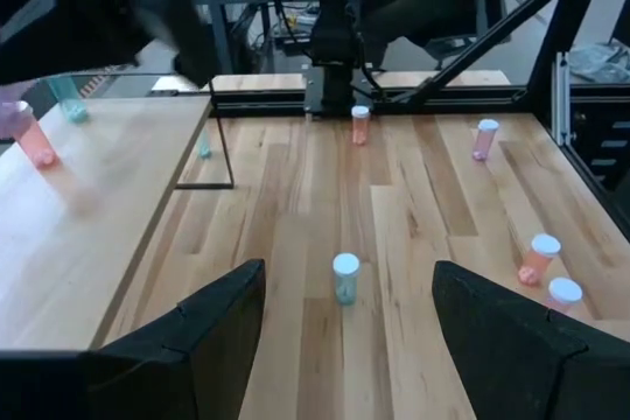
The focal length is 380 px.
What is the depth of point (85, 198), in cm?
32.5
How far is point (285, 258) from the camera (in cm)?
46.1
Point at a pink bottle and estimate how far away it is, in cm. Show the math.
Position in the image: (489, 124)
Opposite edges: (476, 158), (491, 119)
Apparent size = sqrt((491 - 476)^2 + (158 - 119)^2) = 42 px
Actual size ≈ 6.2 cm
Distance from the camera = focal length * actual size / apparent size = 380 * 6.2 / 42 = 56.1 cm
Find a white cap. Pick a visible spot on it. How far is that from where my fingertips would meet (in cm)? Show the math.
Where the fingertips would meet: at (357, 279), depth ≈ 11.0 cm
White cap: at (565, 289), depth ≈ 34.8 cm
Forward = object depth - fingertip depth = 34.8 - 11.0 = 23.8 cm
Right of the fingertips ≈ 21.5 cm
Down from the fingertips ≈ 5.2 cm
Distance = sqrt(forward^2 + right^2 + down^2) = sqrt(23.8^2 + 21.5^2 + 5.2^2) = 32.5 cm
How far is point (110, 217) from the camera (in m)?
0.309
